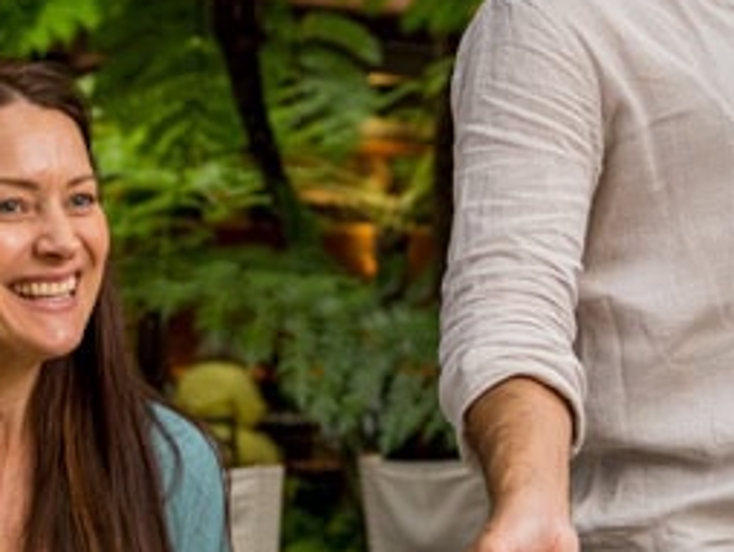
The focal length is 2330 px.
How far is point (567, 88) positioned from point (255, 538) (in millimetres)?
1576

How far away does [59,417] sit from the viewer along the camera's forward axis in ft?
8.03

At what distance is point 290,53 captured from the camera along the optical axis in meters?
6.72

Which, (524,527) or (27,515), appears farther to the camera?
(27,515)

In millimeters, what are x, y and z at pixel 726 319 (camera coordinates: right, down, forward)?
(356, 43, 2297)

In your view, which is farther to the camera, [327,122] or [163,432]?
[327,122]

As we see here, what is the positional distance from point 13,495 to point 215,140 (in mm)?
4117

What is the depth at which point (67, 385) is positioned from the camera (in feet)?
8.13

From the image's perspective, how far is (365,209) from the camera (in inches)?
270

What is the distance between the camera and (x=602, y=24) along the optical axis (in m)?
2.31

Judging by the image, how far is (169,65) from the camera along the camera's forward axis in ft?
20.9

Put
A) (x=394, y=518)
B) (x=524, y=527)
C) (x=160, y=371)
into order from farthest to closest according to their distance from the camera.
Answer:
(x=160, y=371) → (x=394, y=518) → (x=524, y=527)

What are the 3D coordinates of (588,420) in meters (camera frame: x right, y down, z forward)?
(0.22, 0.14, 2.30)

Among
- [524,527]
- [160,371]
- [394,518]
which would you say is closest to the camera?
[524,527]

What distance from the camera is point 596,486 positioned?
2.31m

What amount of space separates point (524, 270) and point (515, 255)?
0.07 ft

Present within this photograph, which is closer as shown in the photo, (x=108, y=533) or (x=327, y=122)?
(x=108, y=533)

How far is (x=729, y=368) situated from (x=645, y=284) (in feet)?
0.39

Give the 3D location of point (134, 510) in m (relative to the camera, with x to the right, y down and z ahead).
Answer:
(-0.23, 0.24, 2.38)

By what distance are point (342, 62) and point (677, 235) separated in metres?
4.44

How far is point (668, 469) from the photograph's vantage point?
229 cm

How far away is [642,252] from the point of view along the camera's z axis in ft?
7.51

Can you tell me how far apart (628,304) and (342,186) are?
4595 millimetres
